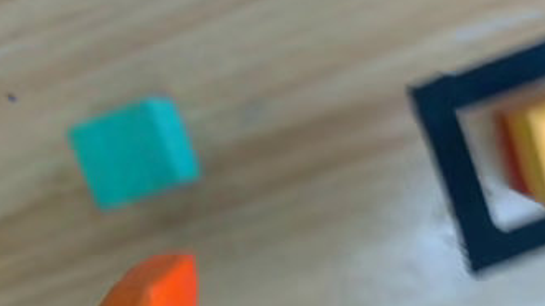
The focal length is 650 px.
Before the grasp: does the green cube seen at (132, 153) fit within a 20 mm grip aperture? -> No
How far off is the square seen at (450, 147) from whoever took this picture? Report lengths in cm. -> 32.5 cm
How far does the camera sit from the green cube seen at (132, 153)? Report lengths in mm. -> 287 mm
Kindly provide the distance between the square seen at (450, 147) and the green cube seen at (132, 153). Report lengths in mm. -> 152 mm
